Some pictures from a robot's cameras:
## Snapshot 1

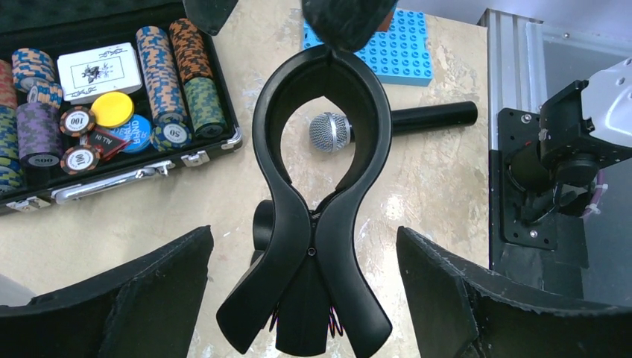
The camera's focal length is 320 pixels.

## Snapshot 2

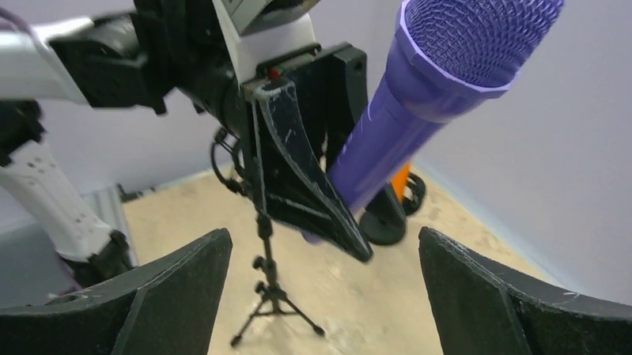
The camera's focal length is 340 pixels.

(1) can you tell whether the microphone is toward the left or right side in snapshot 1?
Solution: right
